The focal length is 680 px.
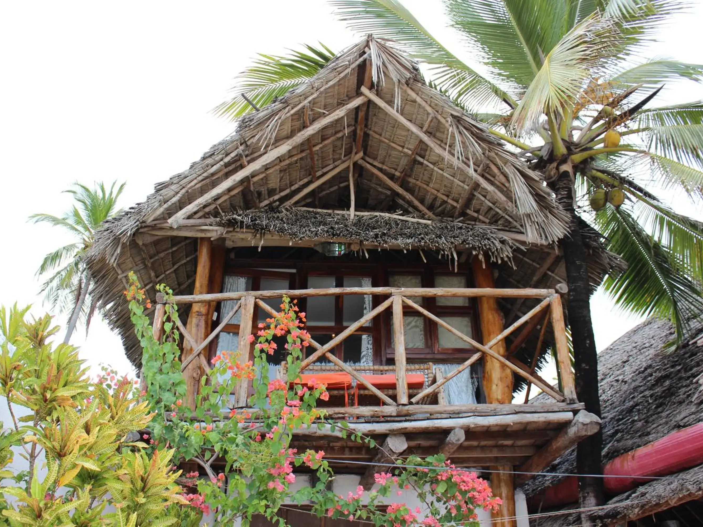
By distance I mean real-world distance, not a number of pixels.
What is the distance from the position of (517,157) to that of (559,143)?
117 cm

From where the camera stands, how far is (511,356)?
654cm

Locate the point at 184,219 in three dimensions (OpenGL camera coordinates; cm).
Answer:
(-138, 37, -558)

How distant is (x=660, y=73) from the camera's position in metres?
6.87

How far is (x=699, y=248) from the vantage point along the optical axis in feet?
22.3

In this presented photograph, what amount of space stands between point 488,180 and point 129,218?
3.07 metres

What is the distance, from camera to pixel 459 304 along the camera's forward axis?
6656 mm

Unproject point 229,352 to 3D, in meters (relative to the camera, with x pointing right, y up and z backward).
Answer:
(-0.76, -0.55, -4.20)

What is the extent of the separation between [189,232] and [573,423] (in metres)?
3.31

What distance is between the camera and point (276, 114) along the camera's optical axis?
550cm

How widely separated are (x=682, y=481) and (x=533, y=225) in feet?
7.08

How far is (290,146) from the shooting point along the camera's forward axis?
5778mm

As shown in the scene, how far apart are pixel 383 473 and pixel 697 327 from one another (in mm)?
4539

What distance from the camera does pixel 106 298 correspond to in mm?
5973

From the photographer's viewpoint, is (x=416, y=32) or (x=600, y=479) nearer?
(x=600, y=479)

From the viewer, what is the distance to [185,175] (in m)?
5.42

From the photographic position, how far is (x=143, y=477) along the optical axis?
10.2 ft

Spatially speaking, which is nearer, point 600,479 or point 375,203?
point 600,479

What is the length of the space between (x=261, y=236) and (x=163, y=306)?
1117 mm

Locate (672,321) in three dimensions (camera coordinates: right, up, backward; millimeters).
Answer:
(3361, -609, -7208)
